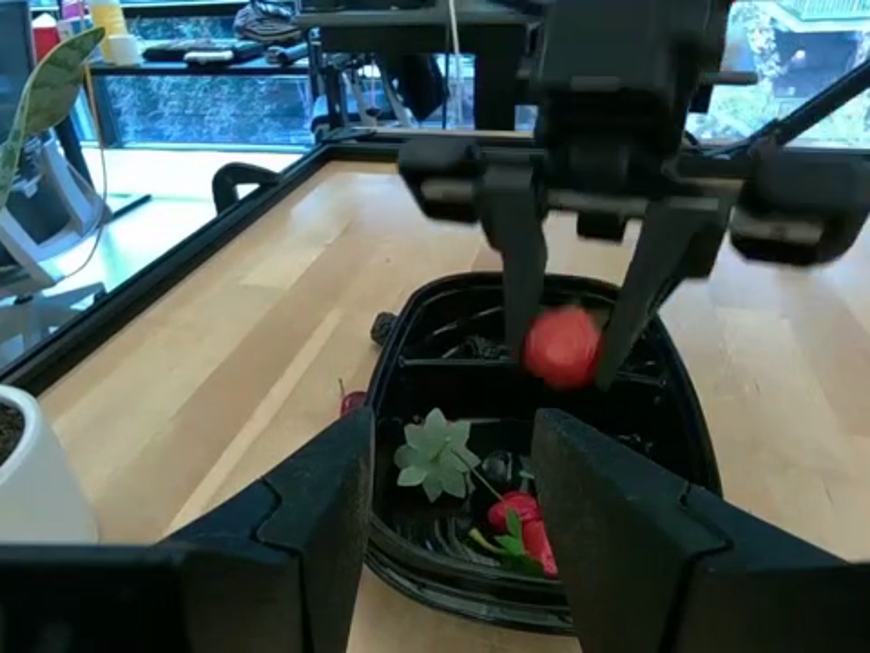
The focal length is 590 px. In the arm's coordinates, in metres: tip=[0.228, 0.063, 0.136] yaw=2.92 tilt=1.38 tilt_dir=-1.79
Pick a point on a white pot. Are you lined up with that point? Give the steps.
White pot: pixel (26, 506)
Spot straight below the gripper: below the picture
Error right in the picture ≈ -0.158 m
Error up in the picture ≈ 0.073 m
Picture right, in the arm's axes = (cos(yaw), sin(yaw)) = (cos(2.92), sin(2.92)) = (-0.976, 0.220)
Picture up, in the arm's axes = (-sin(yaw), cos(yaw)) = (-0.220, -0.976)
Move = error right · picture right + error up · picture up = -0.158 · (-0.976, 0.220) + 0.073 · (-0.220, -0.976) = (0.138, -0.106) m
Target = tip + move = (0.228, 0.063) + (0.138, -0.106) = (0.366, -0.043) m
Length of the move = √(0.138² + (-0.106)²) = 0.174 m
Lined up (within 0.02 m)? 0.174 ≥ 0.02, so no
